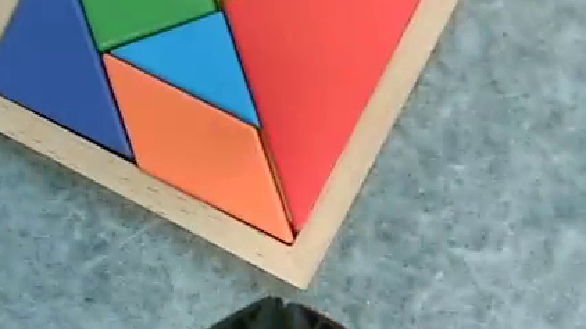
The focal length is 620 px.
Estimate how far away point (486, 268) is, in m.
0.185
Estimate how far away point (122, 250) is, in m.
0.188
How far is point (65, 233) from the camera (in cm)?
18.8
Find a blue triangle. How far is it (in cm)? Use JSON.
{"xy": [192, 56], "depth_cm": 17.6}
